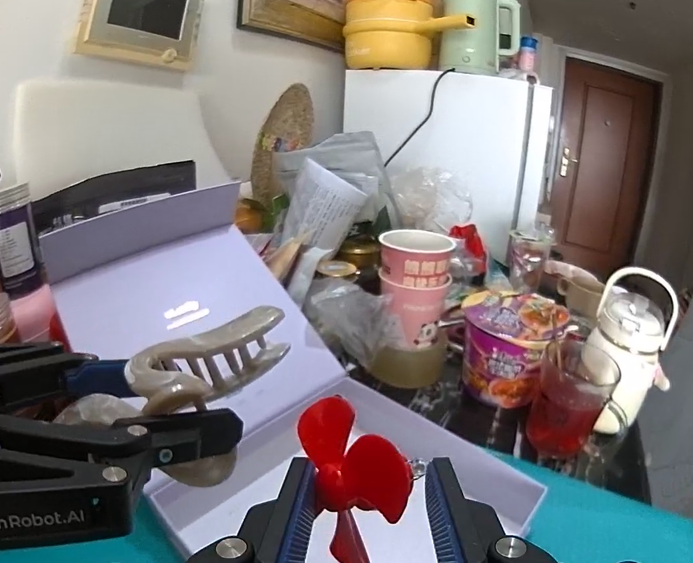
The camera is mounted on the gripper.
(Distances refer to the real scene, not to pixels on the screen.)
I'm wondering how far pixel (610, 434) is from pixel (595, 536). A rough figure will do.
Approximately 18 cm
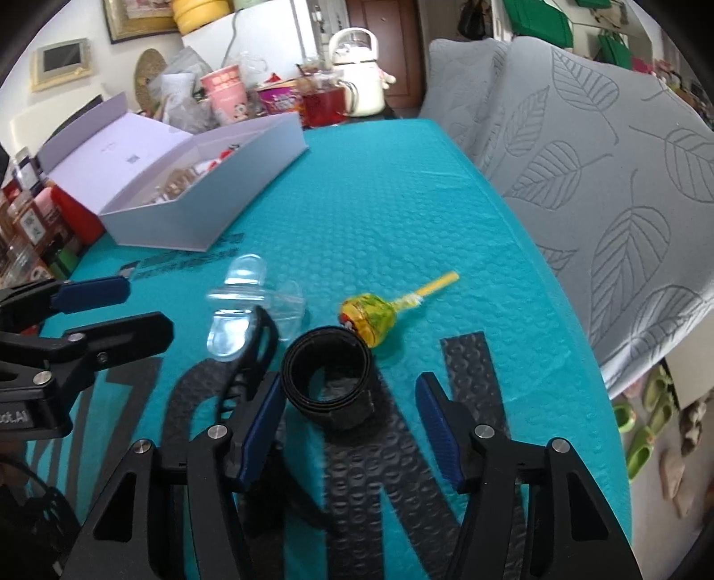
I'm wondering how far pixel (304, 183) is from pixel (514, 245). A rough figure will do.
Approximately 21 cm
